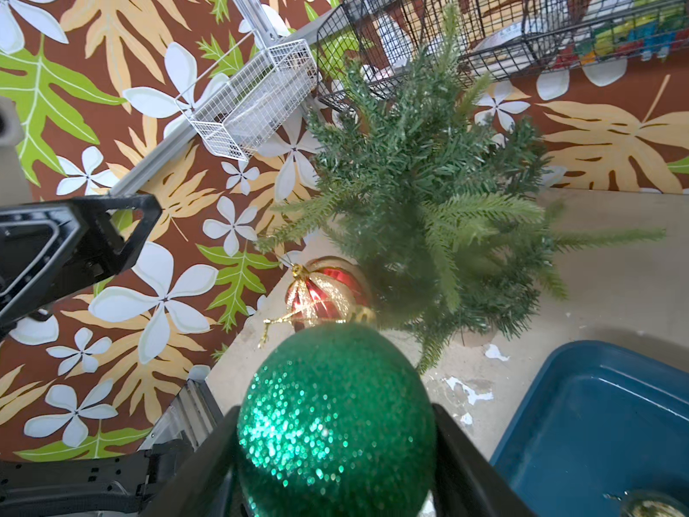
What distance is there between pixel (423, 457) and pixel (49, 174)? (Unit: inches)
~28.7in.

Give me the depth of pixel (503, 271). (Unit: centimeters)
~29.9cm.

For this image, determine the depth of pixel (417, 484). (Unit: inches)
~2.7in.

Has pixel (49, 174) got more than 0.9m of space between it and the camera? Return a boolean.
False

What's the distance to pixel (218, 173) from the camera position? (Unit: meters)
~0.704m.

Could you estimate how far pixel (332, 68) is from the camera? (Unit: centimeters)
~65.9cm.

